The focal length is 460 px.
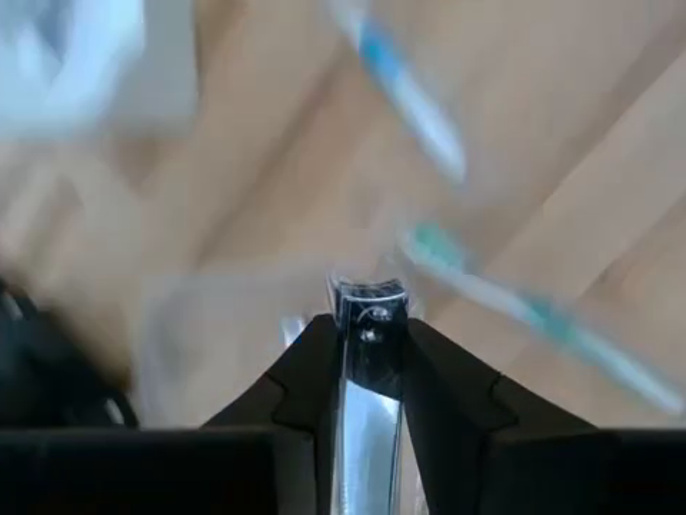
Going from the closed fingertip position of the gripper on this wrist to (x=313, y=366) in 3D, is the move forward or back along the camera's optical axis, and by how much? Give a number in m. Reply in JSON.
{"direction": "back", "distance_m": 0.031}

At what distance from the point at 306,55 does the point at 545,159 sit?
0.143 metres

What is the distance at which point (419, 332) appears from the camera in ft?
0.314

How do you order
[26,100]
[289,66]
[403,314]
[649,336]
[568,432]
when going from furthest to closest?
[26,100] → [289,66] → [649,336] → [403,314] → [568,432]

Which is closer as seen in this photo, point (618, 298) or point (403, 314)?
point (403, 314)

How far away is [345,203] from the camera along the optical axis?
269 millimetres

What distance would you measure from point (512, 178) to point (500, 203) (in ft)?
0.047

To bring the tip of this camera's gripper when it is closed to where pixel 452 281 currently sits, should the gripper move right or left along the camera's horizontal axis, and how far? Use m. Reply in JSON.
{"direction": "right", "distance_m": 0.054}

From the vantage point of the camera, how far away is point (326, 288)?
27.7 cm

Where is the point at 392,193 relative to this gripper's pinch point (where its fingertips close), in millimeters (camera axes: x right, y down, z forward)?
(21, -56, 153)

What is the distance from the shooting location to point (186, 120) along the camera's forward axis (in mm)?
289

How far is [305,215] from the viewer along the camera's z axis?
27.6 cm

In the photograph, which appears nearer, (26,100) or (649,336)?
(649,336)

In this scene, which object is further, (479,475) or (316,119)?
(316,119)

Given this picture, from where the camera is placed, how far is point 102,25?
292 mm

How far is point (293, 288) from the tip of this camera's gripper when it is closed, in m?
0.177

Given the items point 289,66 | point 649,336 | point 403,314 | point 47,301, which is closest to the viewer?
point 403,314

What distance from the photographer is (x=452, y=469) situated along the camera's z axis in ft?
0.230

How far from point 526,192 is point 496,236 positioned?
2.7cm

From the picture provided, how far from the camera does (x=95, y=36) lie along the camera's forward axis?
29.4 cm

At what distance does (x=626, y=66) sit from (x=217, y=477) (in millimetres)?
266

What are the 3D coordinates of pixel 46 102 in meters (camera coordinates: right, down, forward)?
(-0.198, -0.103, 0.300)

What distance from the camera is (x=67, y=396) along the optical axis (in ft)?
1.013

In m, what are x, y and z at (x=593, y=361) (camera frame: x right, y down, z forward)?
(0.131, 0.054, 0.245)

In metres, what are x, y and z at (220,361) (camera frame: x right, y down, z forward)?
(-0.081, 0.068, 0.301)

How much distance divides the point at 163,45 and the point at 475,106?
190 millimetres

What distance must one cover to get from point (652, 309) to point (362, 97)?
0.614 ft
